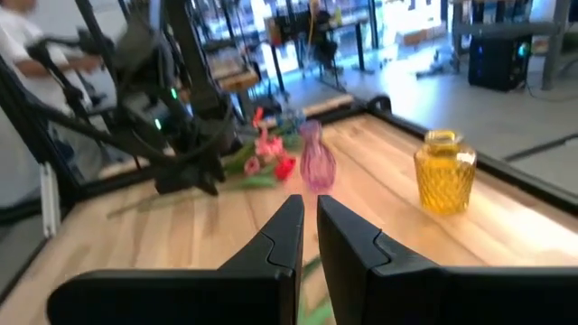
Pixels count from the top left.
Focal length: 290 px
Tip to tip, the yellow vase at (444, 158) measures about eleven centimetres.
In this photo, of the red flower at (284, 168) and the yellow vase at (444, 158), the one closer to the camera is the yellow vase.
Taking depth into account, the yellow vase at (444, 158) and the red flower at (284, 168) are twenty-eight centimetres apart.
